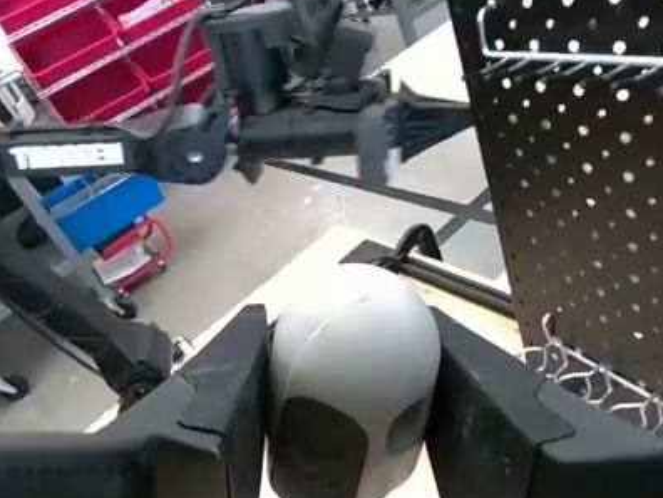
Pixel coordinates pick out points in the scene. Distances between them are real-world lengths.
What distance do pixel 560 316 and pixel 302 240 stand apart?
216.4cm

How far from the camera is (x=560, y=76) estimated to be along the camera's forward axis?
1.018 feet

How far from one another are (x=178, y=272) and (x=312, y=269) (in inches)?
79.62

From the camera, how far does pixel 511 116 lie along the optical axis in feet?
1.171

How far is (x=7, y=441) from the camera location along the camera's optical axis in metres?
0.034

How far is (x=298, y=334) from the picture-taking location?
0.278ft

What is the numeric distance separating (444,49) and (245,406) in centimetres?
154.9

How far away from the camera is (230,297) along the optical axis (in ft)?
7.906

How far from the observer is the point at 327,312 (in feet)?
0.277

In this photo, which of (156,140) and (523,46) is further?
(156,140)

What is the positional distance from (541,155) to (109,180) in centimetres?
250.2

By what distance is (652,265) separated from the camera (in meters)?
0.335

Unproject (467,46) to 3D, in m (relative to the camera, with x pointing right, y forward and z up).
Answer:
(0.086, 0.347, 0.129)

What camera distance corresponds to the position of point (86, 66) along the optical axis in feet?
10.156

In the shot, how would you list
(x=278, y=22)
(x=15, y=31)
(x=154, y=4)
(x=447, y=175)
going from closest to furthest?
(x=278, y=22) → (x=447, y=175) → (x=15, y=31) → (x=154, y=4)

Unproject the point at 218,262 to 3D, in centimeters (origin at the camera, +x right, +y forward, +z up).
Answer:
(-57.0, 268.3, -6.7)

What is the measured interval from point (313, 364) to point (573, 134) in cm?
29.8

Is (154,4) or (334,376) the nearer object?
(334,376)

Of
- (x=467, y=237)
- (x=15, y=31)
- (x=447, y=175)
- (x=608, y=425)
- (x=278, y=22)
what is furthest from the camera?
(x=15, y=31)

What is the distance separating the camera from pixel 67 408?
2143mm

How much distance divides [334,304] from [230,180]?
347.4 centimetres

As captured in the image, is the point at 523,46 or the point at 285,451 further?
the point at 523,46

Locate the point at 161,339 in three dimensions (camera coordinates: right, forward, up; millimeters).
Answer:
(-197, 615, -104)
